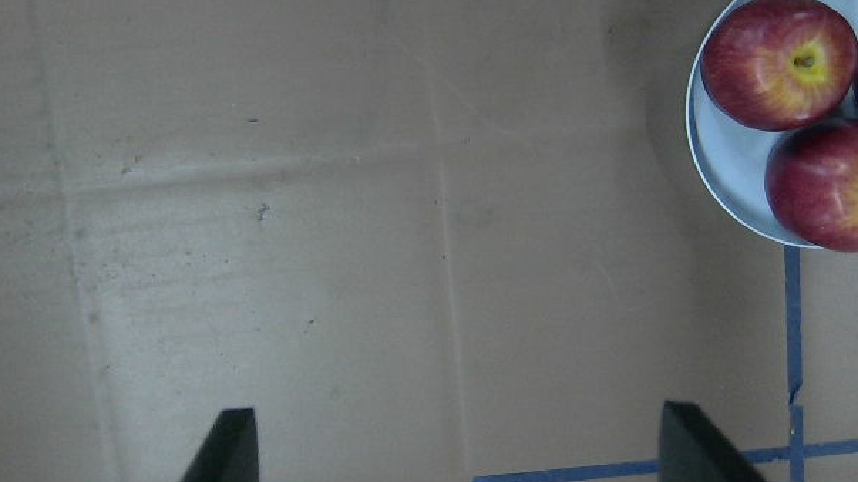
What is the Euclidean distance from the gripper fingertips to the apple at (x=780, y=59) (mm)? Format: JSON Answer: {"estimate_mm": 303}
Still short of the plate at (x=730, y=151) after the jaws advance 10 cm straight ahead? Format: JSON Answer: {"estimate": true}
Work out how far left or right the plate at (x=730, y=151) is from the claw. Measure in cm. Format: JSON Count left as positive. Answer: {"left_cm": -19.7}
